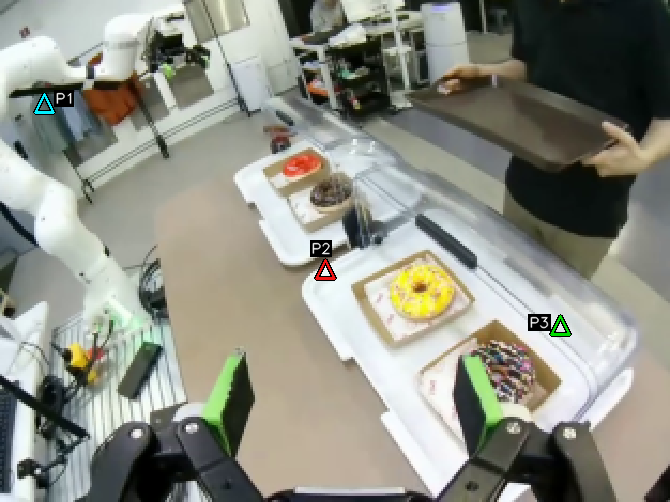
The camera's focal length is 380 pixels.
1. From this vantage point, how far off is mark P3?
The scene depth at mark P3 is 1.0 ft.
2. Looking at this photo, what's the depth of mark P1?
The camera sees mark P1 at a depth of 8.5 ft.
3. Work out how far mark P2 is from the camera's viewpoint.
Seen from the camera, mark P2 lies at a depth of 2.1 ft.
